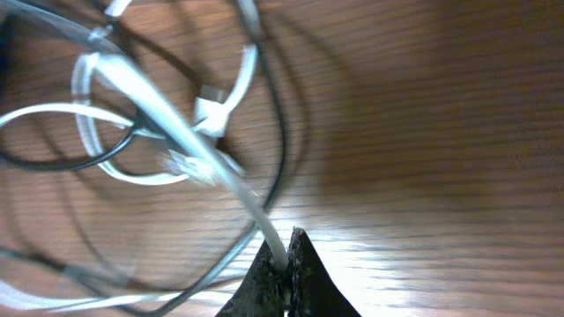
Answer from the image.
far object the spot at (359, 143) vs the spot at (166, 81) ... spot at (166, 81)
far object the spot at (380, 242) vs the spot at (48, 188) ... spot at (48, 188)
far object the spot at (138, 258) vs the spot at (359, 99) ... spot at (138, 258)
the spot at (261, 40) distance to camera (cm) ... 14
